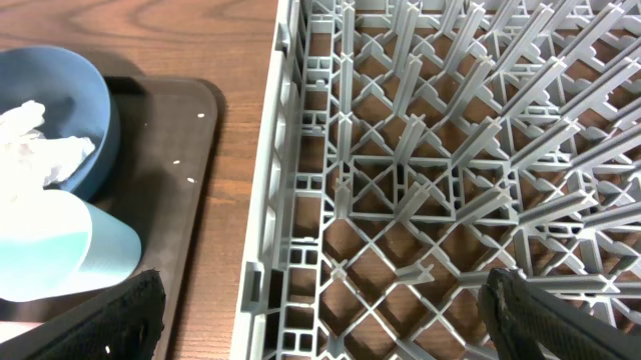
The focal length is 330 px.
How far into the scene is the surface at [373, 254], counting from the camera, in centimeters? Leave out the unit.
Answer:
28.8
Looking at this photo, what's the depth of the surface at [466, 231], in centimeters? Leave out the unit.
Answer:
28.5
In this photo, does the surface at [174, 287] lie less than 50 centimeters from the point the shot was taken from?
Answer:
Yes.
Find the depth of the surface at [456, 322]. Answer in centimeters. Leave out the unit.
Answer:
26.3
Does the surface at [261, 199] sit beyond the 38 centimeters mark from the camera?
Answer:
No.
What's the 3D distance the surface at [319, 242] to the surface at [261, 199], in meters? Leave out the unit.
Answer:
0.090
